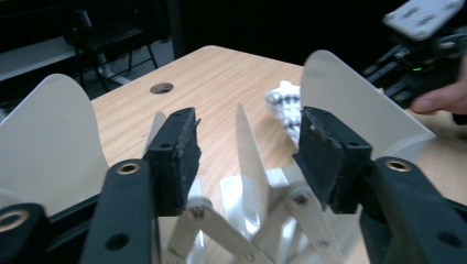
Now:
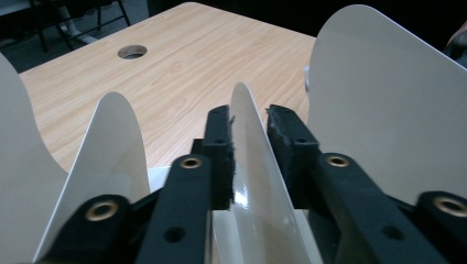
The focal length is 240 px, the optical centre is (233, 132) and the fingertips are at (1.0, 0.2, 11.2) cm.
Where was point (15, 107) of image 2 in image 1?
[89, 127]
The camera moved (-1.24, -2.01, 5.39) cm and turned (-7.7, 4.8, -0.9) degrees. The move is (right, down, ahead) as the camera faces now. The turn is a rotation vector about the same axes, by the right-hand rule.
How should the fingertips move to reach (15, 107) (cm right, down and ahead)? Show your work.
In image 1: (89, 127)
Lens distortion: small
With the camera's turn undone = (89, 127) rotated by (7.7, -4.8, 0.9) degrees = (58, 91)
Shift in x = 58 - 15 = 43 px
Pixels from centre = 58 - 233 = -175 px
Depth = (focal length * move right - pixels from centre * move ahead) / shift = (240 * (-1.24) - (-175) * 5.39) / 43 = (-297.6 - (-943.25)) / 43 = 645.65 / 43 = 15.0 cm
Right of the camera ~ -13.8 cm
Down from the camera ~ -1.6 cm
From the fingertips = (right, down, depth) - fingertips = (-13.8, -1.6, 15.0) - (1.0, 0.2, 11.2) = (-14.8, -1.8, 3.8) cm
Is that point where the fingertips would close? no
